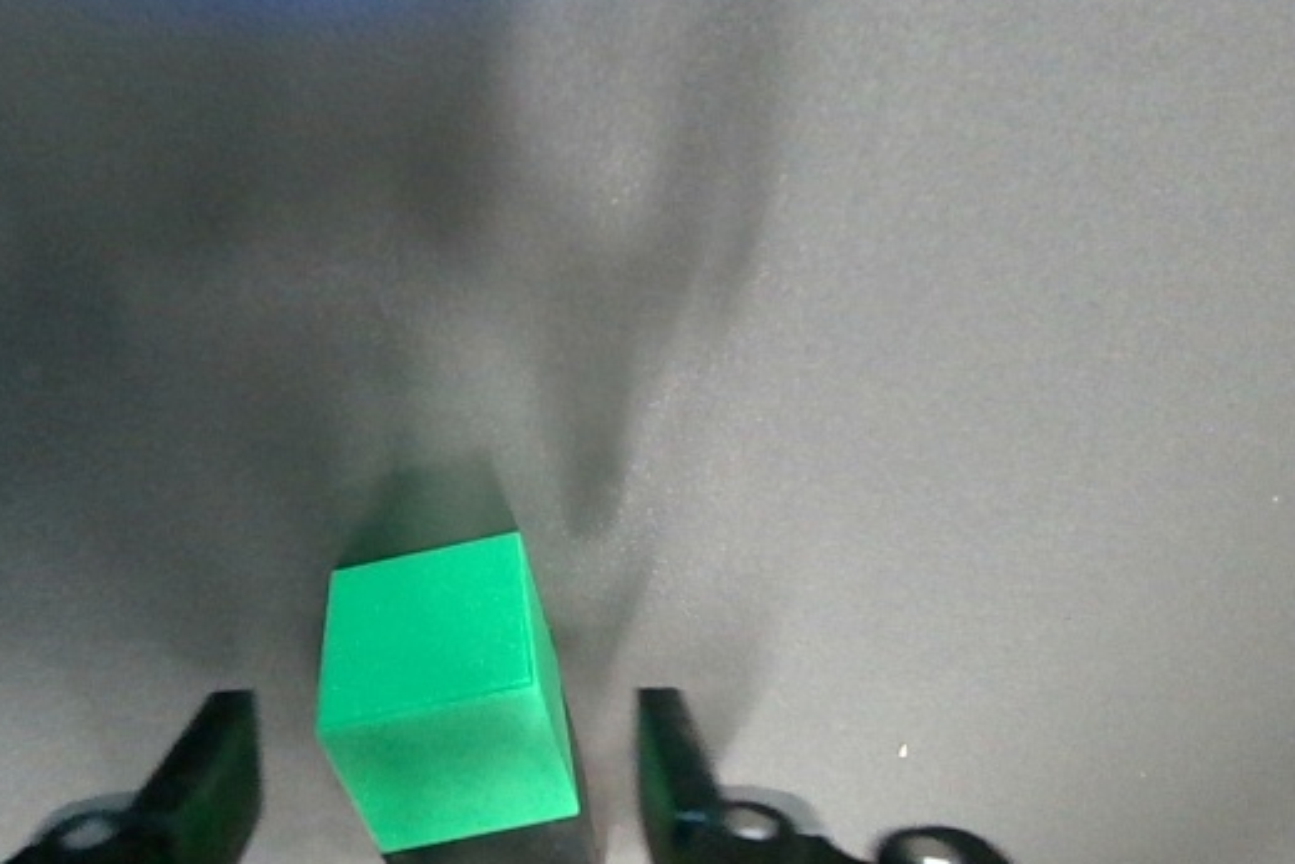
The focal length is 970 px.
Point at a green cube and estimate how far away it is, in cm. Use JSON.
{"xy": [442, 713], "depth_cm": 14.4}
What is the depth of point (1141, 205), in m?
0.146
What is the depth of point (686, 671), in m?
0.201
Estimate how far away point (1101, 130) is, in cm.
13.8
